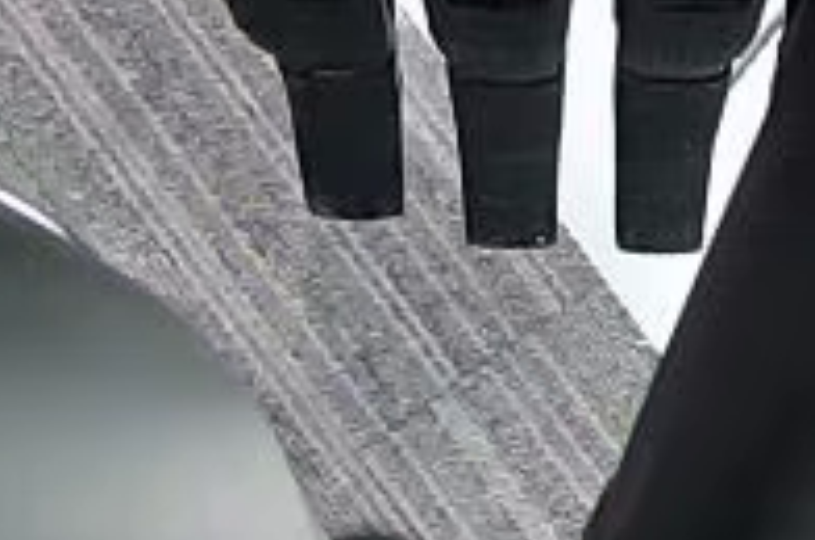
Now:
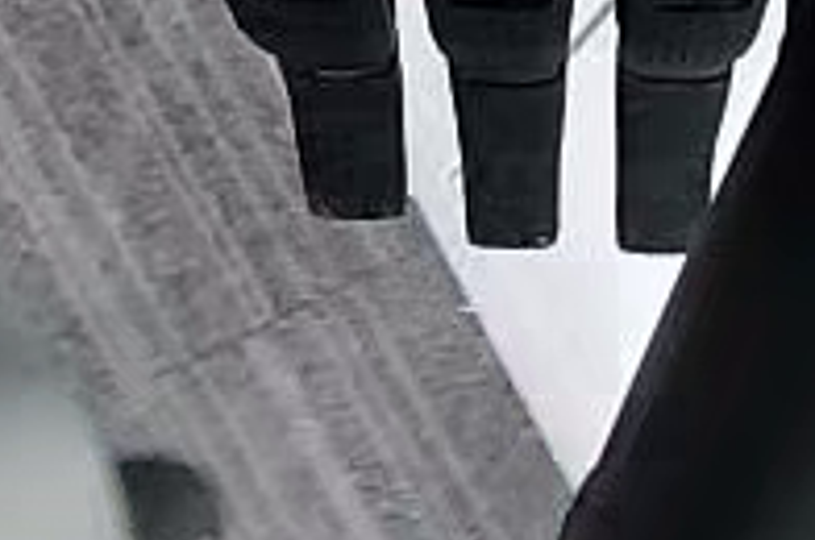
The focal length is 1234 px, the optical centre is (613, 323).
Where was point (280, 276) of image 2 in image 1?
[457, 335]
